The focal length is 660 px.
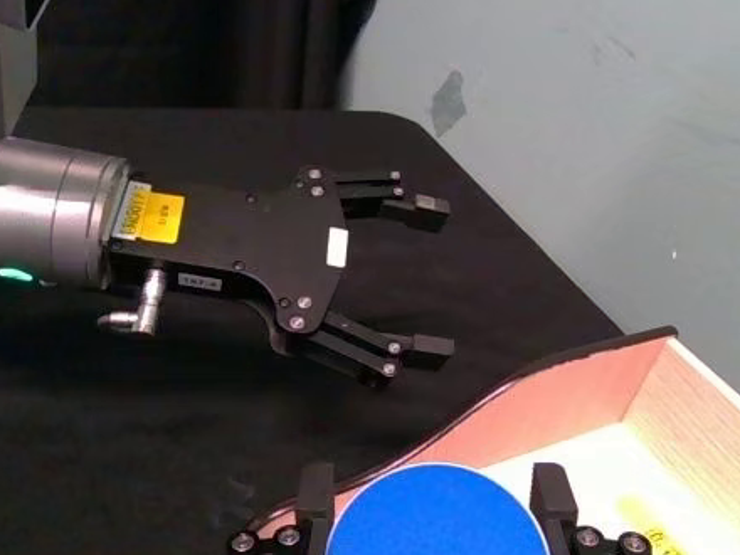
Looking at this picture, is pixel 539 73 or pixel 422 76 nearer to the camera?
pixel 539 73

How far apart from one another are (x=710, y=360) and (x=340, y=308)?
0.863 feet

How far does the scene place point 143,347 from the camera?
1.372 ft

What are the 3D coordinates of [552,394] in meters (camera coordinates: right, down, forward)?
(0.074, 0.047, 0.264)

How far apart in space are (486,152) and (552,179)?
4.26 inches

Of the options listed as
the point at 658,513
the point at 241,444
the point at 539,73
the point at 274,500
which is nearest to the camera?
the point at 658,513

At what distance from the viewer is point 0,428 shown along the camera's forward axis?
355mm

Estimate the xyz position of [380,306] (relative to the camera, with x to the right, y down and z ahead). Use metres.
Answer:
(0.009, 0.022, 0.490)

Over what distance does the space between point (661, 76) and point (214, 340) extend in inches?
14.20

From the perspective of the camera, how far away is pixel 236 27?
89.1 centimetres

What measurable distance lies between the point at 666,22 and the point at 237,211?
1.130 ft

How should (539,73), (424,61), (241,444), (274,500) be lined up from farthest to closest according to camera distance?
(424,61), (539,73), (241,444), (274,500)

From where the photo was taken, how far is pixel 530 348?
480mm

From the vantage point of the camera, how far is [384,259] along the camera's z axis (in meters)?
0.540

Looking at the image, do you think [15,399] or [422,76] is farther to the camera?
[422,76]

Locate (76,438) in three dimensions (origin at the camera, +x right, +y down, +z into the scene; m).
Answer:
(-0.155, 0.085, 0.357)

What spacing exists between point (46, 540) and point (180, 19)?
70.8 centimetres

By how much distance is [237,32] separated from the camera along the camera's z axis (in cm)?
89.1

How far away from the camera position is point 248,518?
33.2cm

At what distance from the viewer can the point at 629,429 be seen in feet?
0.995

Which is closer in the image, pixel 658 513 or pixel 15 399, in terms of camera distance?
pixel 658 513

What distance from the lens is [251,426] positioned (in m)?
0.380

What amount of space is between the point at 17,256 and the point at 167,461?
140 millimetres
